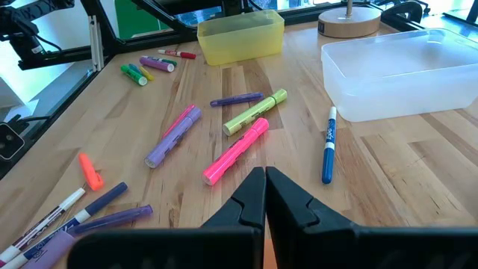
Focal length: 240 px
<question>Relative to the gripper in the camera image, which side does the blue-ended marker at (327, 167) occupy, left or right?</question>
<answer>Right.</answer>
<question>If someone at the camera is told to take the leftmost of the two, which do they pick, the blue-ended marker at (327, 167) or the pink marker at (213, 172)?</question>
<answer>The pink marker.</answer>
